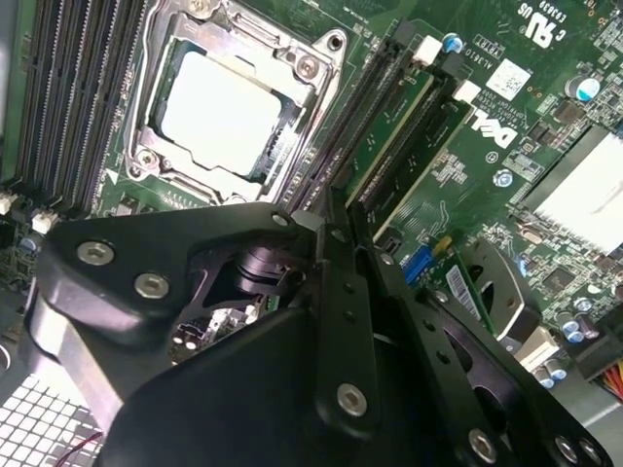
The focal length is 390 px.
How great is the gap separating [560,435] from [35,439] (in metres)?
0.217

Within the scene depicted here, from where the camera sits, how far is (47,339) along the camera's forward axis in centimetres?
7.3

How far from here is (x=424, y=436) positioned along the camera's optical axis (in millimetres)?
70

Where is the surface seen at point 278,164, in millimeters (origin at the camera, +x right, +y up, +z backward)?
(-14, 29, -172)

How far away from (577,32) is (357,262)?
0.118 m

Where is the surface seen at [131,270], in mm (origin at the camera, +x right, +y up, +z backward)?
(-34, -8, -73)

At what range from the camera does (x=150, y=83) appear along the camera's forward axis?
0.523 feet

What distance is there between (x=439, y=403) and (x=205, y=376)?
0.043 metres

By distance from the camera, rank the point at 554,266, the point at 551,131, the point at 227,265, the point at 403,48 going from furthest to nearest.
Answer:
the point at 554,266, the point at 551,131, the point at 403,48, the point at 227,265

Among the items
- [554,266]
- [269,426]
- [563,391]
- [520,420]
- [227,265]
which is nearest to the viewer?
[269,426]

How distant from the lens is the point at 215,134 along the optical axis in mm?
165

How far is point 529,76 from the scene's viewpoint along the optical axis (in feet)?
0.490

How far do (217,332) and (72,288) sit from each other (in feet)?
0.567

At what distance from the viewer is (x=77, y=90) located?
0.540ft

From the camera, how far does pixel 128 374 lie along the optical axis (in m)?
0.065

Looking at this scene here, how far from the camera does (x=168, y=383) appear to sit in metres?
0.060

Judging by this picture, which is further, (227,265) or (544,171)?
(544,171)

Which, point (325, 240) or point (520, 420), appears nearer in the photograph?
point (520, 420)

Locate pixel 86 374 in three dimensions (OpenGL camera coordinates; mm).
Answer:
(-39, -25, -67)

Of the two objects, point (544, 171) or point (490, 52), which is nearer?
point (490, 52)

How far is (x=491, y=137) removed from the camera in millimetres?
162

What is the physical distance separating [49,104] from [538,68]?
0.677 ft

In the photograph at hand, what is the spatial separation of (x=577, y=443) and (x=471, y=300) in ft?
0.207
